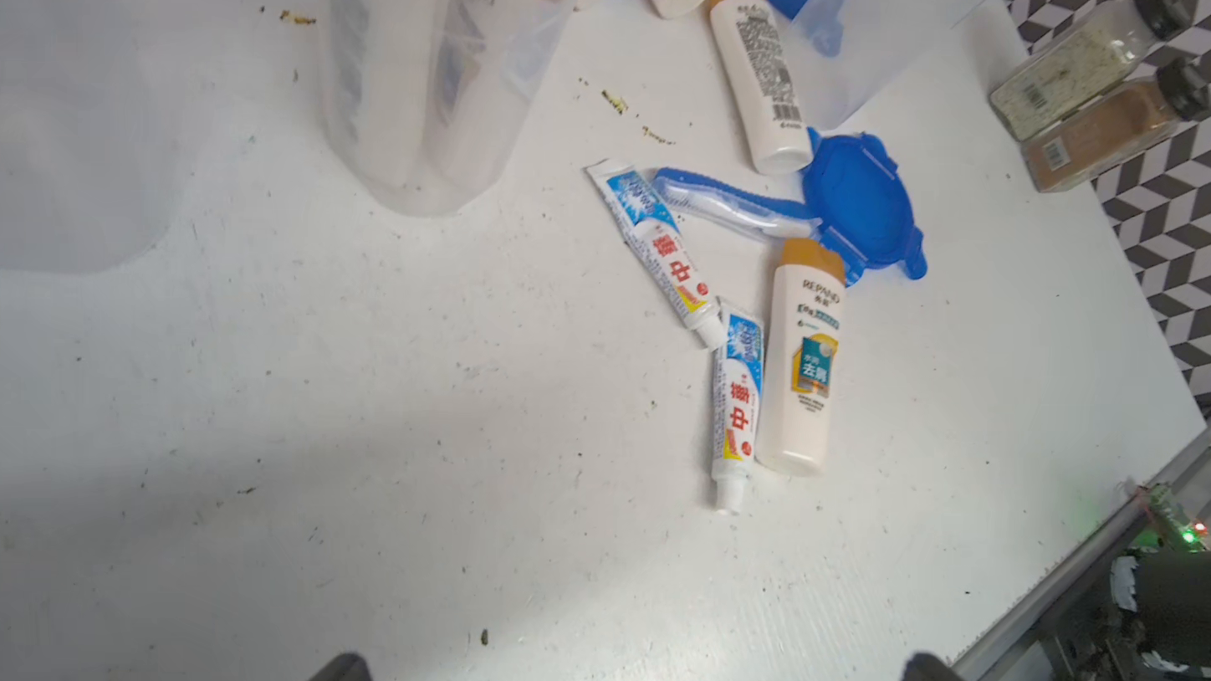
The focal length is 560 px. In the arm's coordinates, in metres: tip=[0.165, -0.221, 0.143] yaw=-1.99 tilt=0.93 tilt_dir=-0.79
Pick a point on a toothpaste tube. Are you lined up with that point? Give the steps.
Toothpaste tube: at (651, 235)
Where the gripper would land if it went straight down: (457, 629)
Offset right in the picture ≈ 0.078 m
Offset up in the picture ≈ 0.166 m
Picture right, in the arm's axes = (cos(yaw), sin(yaw)) = (cos(-1.99), sin(-1.99)) = (-0.407, -0.913)
Picture up, in the arm's axes = (-sin(yaw), cos(yaw)) = (0.913, -0.407)
Move = offset right × picture right + offset up × picture up = 0.078 × (-0.407, -0.913) + 0.166 × (0.913, -0.407) = (0.120, -0.139) m
New position = tip + move = (0.165, -0.221) + (0.120, -0.139) = (0.285, -0.360) m
Distance to move = √(0.120² + (-0.139)²) = 0.184 m
Lined up (within 0.02 m)? 0.184 ≥ 0.02, so no
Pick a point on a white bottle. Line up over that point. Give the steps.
White bottle: at (740, 12)
Where the gripper would land if it went straight down: (457, 629)
Offset right in the picture ≈ 0.136 m
Offset up in the picture ≈ 0.322 m
Picture right, in the arm's axes = (cos(yaw), sin(yaw)) = (cos(-1.99), sin(-1.99)) = (-0.407, -0.913)
Picture up, in the arm's axes = (-sin(yaw), cos(yaw)) = (0.913, -0.407)
Move = offset right × picture right + offset up × picture up = 0.136 × (-0.407, -0.913) + 0.322 × (0.913, -0.407) = (0.239, -0.255) m
New position = tip + move = (0.165, -0.221) + (0.239, -0.255) = (0.404, -0.476) m
Distance to move = √(0.239² + (-0.255)²) = 0.349 m
Lined up before moving (within 0.02 m)? 0.349 ≥ 0.02, so no
